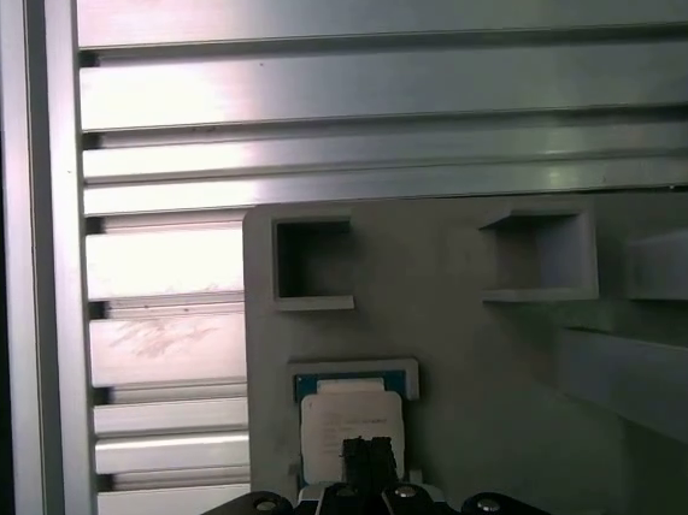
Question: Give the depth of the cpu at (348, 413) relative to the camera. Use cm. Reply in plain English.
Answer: The distance between the lens and the cpu at (348, 413) is 19.9 cm.

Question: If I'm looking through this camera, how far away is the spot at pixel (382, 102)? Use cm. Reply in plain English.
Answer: From where the picture was taken, the spot at pixel (382, 102) is about 23.0 cm away.

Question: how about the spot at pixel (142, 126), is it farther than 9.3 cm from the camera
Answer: yes

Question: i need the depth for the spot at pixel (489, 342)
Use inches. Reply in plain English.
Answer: In camera coordinates, the spot at pixel (489, 342) has a depth of 8.6 in.

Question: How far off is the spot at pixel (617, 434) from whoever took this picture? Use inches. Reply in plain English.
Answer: The spot at pixel (617, 434) lies at roughly 8.6 in from the camera.

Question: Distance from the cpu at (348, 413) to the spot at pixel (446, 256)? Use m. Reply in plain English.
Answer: Measured in 3D, the distance from the spot at pixel (446, 256) to the cpu at (348, 413) is 0.082 m.

